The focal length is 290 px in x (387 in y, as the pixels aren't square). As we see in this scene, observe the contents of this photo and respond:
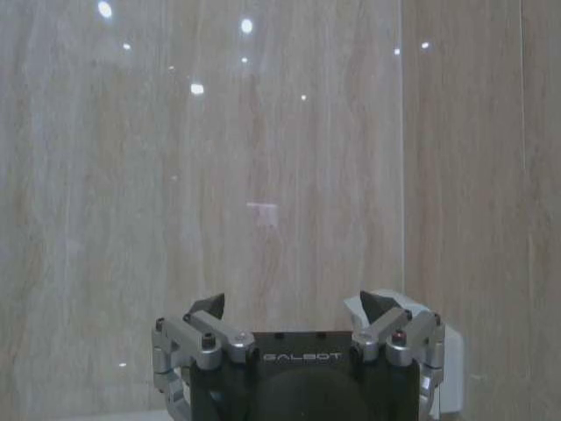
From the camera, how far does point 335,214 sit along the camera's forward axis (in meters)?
0.566

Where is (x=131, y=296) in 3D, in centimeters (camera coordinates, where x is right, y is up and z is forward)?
(-26.9, -10.7, 49.9)

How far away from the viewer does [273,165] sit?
1.844 feet

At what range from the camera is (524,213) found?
336 millimetres

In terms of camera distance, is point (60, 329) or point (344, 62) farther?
point (344, 62)

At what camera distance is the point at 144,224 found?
0.511 m

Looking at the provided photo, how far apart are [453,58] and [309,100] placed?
25.9 cm

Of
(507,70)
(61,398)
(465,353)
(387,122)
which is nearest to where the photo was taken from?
(507,70)

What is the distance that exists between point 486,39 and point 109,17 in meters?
0.623

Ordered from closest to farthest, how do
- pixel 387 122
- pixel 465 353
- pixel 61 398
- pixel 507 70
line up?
pixel 507 70 → pixel 465 353 → pixel 61 398 → pixel 387 122

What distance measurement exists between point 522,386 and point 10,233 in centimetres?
78.0

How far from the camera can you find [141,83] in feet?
1.714

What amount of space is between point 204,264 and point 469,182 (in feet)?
1.470

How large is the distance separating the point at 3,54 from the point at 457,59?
0.766 meters

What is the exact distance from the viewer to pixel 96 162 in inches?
19.81

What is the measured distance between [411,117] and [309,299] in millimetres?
341

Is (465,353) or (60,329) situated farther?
(60,329)

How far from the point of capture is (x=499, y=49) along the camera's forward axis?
37.4 cm

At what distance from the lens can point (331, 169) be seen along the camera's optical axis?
57.6 centimetres

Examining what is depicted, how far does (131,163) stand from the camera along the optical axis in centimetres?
51.3

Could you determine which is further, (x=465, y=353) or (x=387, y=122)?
(x=387, y=122)

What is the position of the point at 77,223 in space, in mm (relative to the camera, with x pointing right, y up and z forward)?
(-363, -10, 494)

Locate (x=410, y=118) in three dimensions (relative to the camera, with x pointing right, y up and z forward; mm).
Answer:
(259, 148, 574)
